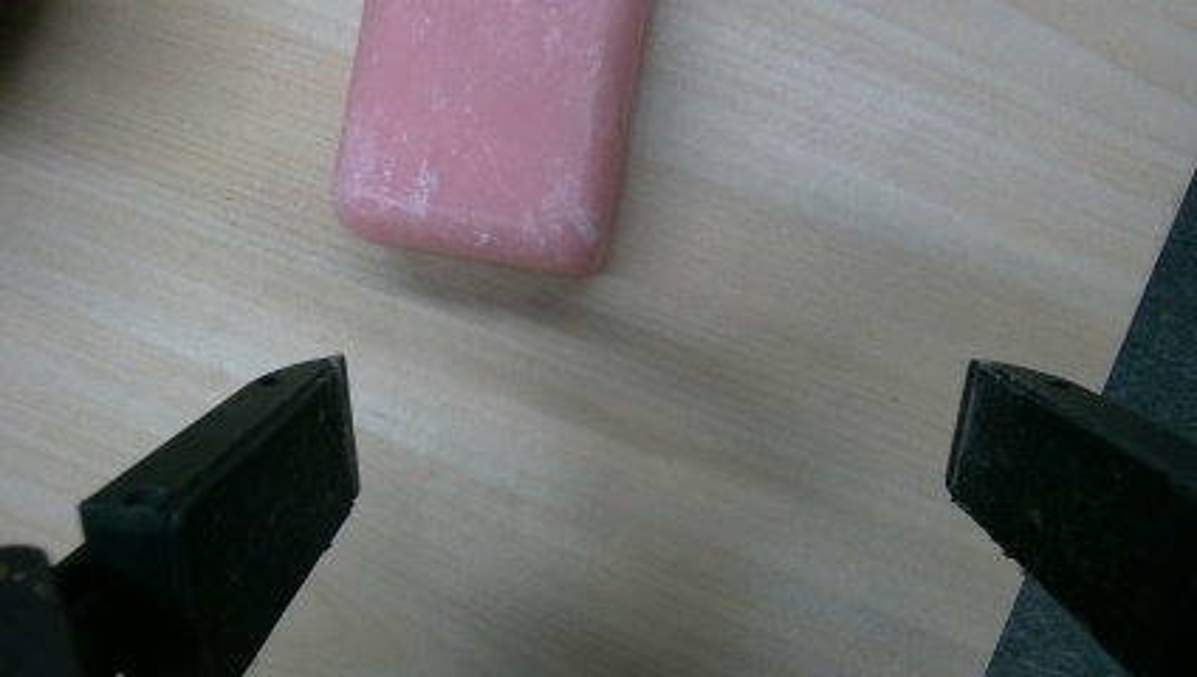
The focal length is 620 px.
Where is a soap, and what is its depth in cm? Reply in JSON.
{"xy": [486, 128], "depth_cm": 11.0}
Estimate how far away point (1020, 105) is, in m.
0.130
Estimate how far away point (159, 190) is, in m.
0.148
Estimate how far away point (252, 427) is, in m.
0.069
